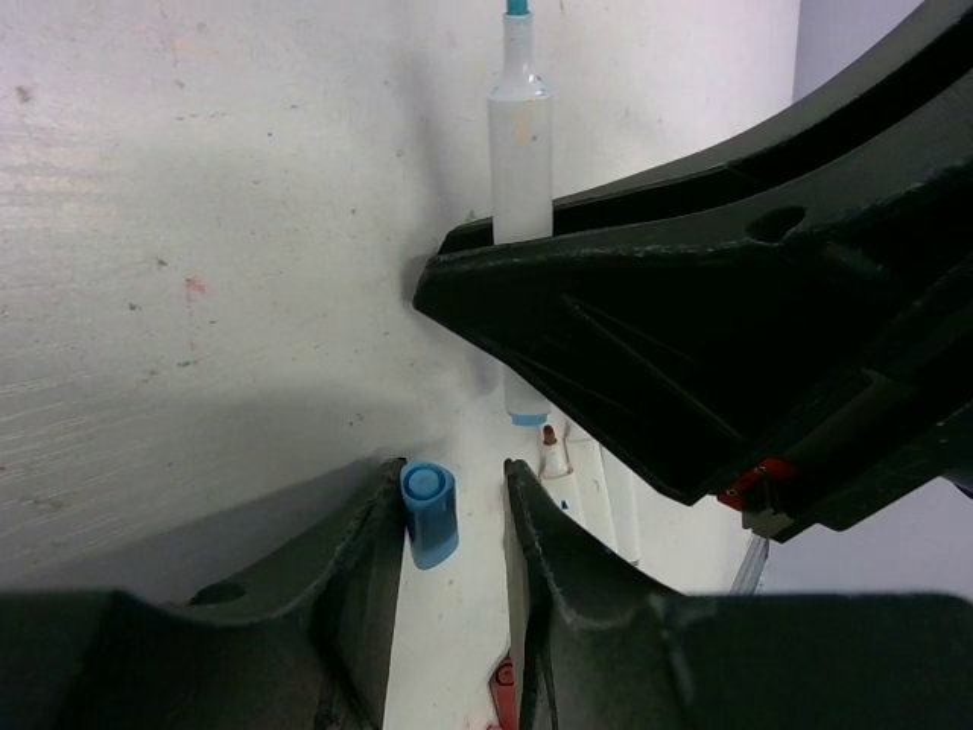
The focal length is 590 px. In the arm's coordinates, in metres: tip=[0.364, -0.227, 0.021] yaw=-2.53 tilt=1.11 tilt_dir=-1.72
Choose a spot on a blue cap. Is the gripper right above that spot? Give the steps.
Blue cap: pixel (427, 485)
Where the gripper would land: (414, 456)
Gap right in the image ≈ -0.016 m (measured parallel to the ground, though from here the point appears right of the landing spot)
Gap up in the image ≈ -0.001 m
Image right, in the arm's axes = (cos(yaw), sin(yaw)) = (cos(-2.53), sin(-2.53)) = (-0.819, -0.574)
Image up, in the arm's axes = (-sin(yaw), cos(yaw)) = (0.574, -0.819)
Move = gap right × image right + gap up × image up = -0.016 × (-0.819, -0.574) + (-0.001) × (0.574, -0.819) = (0.013, 0.010) m
Target = tip + move = (0.364, -0.227) + (0.013, 0.010) = (0.377, -0.217) m
Distance to move = √(0.013² + 0.010²) = 0.016 m
Lined up (within 0.02 m)? 0.016 < 0.02, so yes
